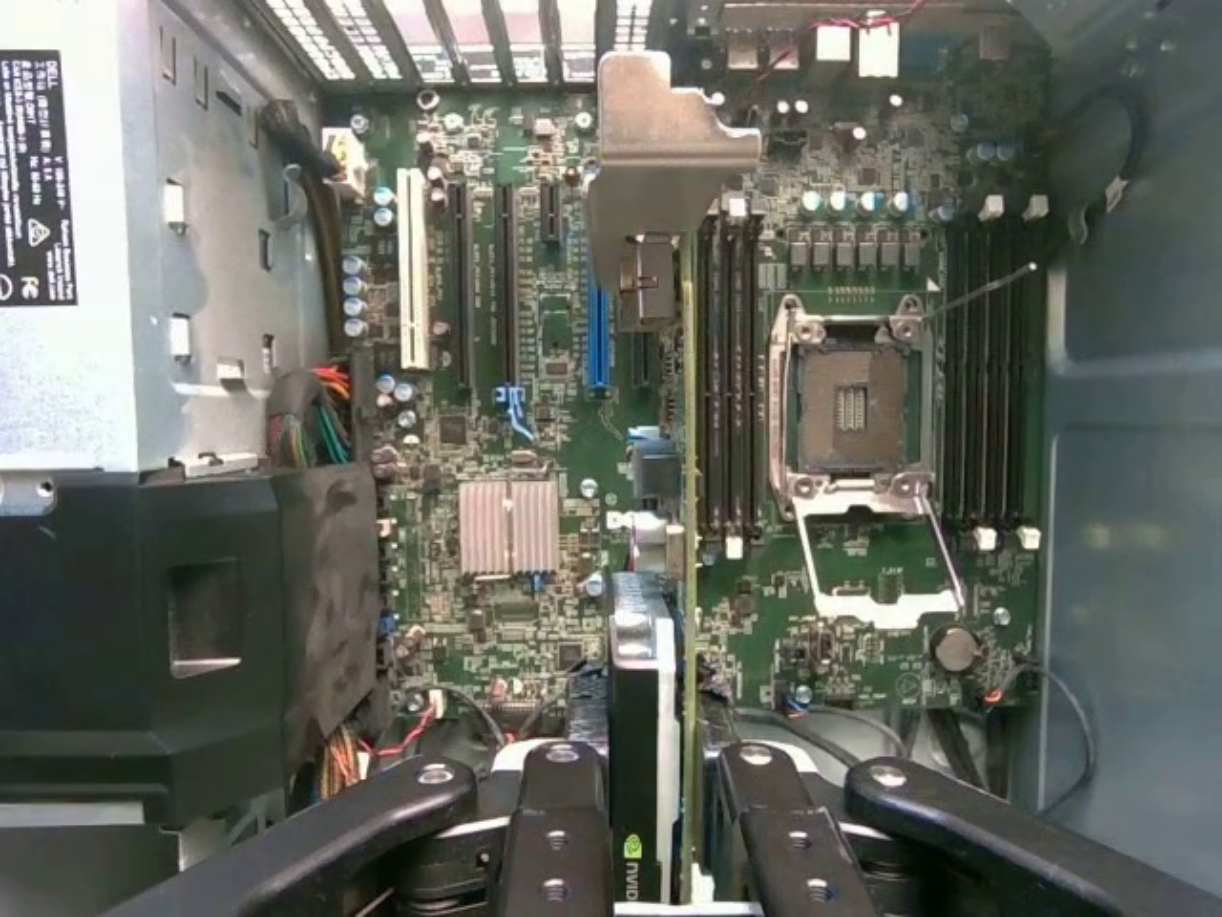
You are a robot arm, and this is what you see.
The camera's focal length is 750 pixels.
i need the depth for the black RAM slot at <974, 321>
Roughly 34.3 cm
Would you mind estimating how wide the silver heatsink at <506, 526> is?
Roughly 4.4 cm
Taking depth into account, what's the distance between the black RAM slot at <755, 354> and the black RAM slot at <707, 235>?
Roughly 5.7 cm
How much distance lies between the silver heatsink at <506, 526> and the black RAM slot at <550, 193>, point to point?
Roughly 15.0 cm
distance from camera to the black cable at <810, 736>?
Roughly 32.2 cm
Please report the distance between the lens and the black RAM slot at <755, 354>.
Roughly 34.3 cm
